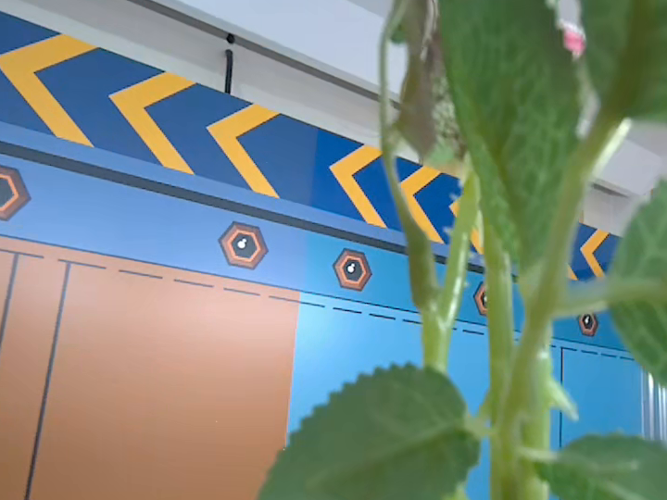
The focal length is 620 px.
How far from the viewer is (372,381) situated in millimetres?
90

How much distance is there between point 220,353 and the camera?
65.0 centimetres

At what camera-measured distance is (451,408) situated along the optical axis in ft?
0.284

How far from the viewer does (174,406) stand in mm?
625

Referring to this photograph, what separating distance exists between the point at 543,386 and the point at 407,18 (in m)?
0.055

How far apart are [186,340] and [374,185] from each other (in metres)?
0.252

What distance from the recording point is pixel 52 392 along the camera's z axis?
1.946ft

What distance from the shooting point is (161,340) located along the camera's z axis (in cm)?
63.3

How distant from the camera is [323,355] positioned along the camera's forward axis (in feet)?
2.263

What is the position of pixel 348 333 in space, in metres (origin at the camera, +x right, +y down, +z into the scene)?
(0.022, 0.087, 0.705)

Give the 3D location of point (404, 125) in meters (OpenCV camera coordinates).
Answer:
(0.012, -0.019, 0.104)

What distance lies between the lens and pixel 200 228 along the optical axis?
66.4 centimetres

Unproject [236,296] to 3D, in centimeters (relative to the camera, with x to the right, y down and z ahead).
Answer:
(-8.6, 4.5, 66.7)

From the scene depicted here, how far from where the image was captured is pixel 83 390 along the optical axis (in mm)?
601
